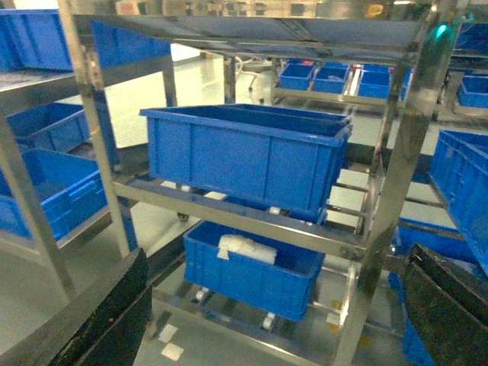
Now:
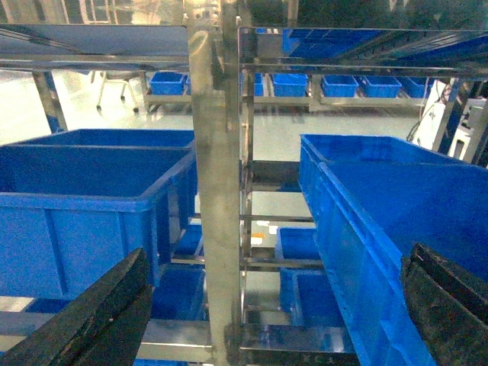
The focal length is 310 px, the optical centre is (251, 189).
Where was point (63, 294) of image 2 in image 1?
[262, 198]
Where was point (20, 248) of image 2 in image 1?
[245, 162]
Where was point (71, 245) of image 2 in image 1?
[278, 165]
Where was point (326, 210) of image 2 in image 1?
[468, 182]
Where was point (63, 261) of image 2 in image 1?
[269, 175]
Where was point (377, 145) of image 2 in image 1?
out of view
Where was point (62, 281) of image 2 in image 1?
[264, 189]
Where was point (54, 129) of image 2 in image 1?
[228, 101]
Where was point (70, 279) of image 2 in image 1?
[269, 189]
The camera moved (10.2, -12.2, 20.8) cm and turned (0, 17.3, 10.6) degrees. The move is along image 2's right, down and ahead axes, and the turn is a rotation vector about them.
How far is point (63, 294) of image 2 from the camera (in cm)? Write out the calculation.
In image 1: (262, 198)
Lens distortion: small
Without the rotation = (262, 198) rotated by (0, -17.3, -10.6) degrees = (169, 205)
Shift in x = 169 − 63 = 106 px
Pixels from centre = 169 − 251 = -82 px
Depth = (focal length × move right − pixels from centre × move ahead) / shift = (310 × 10.2 − (-82) × 20.8) / 106 = (3162 − (-1705.6)) / 106 = 4867.6 / 106 = 45.9 cm
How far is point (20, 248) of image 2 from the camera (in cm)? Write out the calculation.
In image 1: (245, 162)
Lens distortion: small
Without the rotation = (245, 162) rotated by (0, -17.3, -10.6) degrees = (143, 171)
Shift in x = 143 − 20 = 123 px
Pixels from centre = 143 − 251 = -108 px
Depth = (focal length × move right − pixels from centre × move ahead) / shift = (310 × 10.2 − (-108) × 20.8) / 123 = (3162 − (-2246.4)) / 123 = 5408.4 / 123 = 44.0 cm
